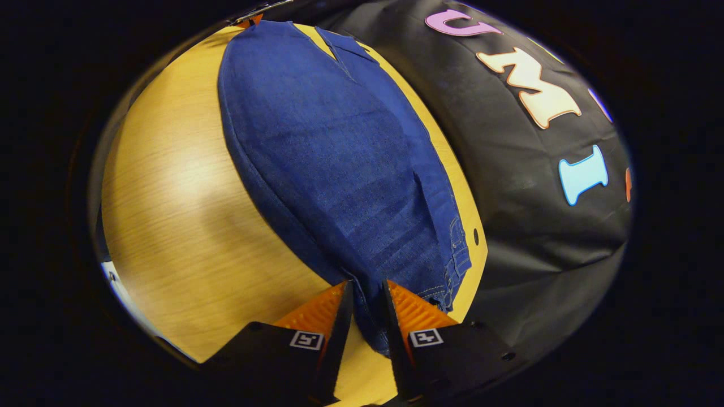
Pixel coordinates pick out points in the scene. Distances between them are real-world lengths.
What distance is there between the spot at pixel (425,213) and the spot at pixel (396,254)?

That's roughly 7.9 cm.

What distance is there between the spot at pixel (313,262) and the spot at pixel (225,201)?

That's roughly 8.1 cm.

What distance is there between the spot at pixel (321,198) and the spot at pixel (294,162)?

That's roughly 3.9 cm.

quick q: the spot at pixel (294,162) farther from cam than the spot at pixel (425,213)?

no

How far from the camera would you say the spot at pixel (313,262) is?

The depth is 12.8 cm.

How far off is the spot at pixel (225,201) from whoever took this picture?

The spot at pixel (225,201) sits about 9.4 cm away.

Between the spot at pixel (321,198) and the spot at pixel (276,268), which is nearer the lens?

The spot at pixel (276,268) is closer.

